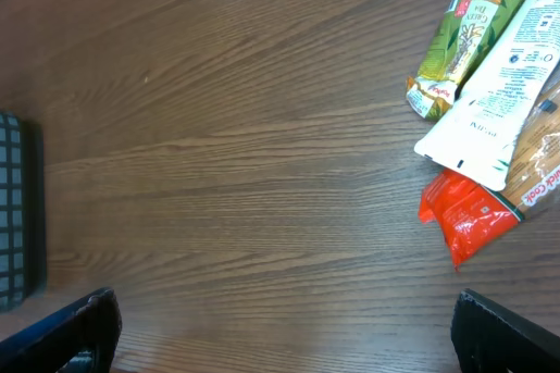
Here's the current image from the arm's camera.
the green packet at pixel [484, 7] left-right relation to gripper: right
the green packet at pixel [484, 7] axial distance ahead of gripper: 10.5 inches
